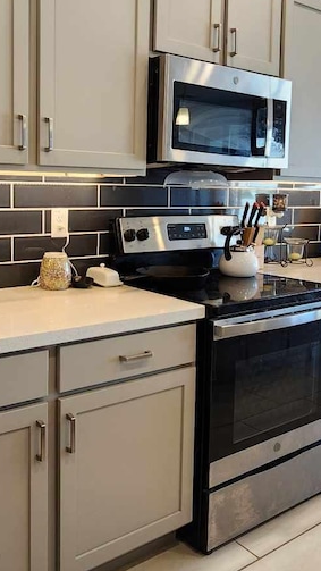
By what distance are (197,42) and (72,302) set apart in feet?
3.95

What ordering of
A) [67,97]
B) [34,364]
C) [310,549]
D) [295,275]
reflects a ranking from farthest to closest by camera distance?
[295,275] > [310,549] > [67,97] > [34,364]

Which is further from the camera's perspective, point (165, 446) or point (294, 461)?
point (294, 461)

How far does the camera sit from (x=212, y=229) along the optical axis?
8.66 ft

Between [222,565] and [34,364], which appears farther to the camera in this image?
[222,565]

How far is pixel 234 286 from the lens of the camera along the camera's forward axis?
7.14 ft

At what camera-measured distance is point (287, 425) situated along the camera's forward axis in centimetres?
222

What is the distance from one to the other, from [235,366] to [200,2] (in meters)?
1.48

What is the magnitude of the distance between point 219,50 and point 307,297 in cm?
111

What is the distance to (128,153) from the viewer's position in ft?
6.62

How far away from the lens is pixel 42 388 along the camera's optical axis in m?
1.54

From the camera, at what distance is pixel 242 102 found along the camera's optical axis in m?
2.28

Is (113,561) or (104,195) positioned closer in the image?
(113,561)

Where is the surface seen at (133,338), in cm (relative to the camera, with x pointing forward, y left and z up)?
(171, 9, -16)

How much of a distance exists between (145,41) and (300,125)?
1.08 metres

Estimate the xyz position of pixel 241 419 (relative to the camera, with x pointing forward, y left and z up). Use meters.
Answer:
(2.03, -0.29, -0.48)

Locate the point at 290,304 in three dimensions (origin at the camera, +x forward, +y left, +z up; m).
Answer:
(2.08, -0.49, -0.06)

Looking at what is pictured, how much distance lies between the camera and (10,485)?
1537mm

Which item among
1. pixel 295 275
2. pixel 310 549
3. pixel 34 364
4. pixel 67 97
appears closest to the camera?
pixel 34 364

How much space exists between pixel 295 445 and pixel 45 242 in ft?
4.32

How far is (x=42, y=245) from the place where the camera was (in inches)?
84.4

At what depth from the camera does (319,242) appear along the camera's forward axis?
11.1 feet

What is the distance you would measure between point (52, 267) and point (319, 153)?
163 centimetres
